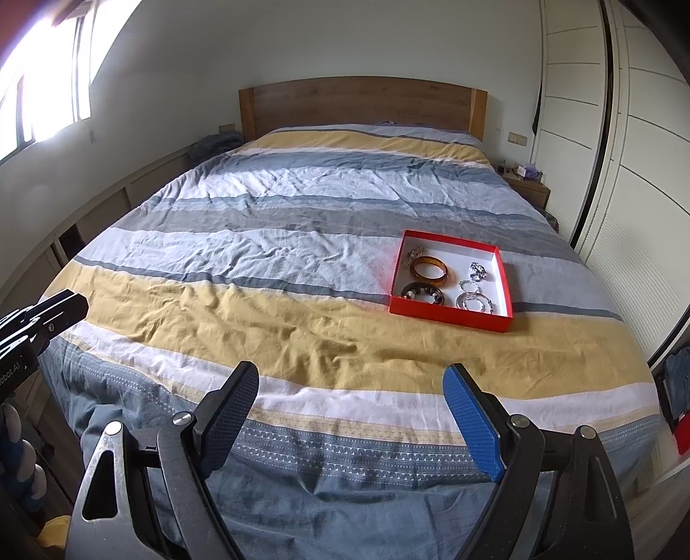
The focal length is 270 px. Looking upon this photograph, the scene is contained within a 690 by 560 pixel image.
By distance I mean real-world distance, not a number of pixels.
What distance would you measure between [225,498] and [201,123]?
2538mm

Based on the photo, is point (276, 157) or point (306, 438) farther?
point (276, 157)

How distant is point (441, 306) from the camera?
1.266 feet

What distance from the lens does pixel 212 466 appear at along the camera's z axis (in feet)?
0.207

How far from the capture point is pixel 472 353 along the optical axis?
349 millimetres

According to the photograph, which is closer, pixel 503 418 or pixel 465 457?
pixel 503 418

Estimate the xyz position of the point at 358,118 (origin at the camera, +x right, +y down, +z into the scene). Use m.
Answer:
(0.053, -1.260, 1.616)

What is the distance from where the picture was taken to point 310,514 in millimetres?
210

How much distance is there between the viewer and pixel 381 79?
1405mm

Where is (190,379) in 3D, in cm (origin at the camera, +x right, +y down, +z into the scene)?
(-22.4, 12.0, 30.9)

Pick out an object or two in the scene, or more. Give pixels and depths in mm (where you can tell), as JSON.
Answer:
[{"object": "small nightstand", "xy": [528, 185], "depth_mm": 1436}, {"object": "dark beaded bracelet", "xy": [423, 293]}, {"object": "bed", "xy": [276, 241], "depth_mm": 588}, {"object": "wooden headboard", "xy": [362, 101], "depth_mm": 1532}, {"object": "amber bangle", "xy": [430, 269]}, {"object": "red box", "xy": [449, 315], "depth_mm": 392}]

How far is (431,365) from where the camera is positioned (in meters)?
0.348

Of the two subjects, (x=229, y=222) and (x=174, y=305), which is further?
(x=229, y=222)

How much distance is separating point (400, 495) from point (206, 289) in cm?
46.7

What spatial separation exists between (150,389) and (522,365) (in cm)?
53.8

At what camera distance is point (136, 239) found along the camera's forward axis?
62.3cm

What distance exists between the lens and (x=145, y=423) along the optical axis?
235 mm

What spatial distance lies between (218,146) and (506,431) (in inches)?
89.65
